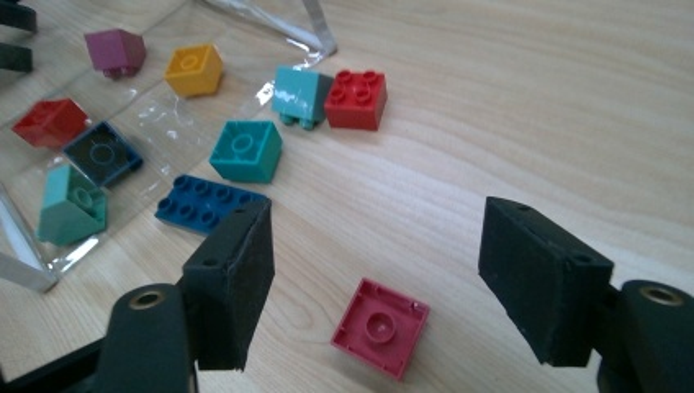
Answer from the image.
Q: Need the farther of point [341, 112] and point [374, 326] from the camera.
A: point [341, 112]
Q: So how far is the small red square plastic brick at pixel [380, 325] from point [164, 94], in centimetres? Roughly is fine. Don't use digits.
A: twenty-five centimetres
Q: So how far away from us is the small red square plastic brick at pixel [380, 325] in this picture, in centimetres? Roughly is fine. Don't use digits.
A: fifteen centimetres
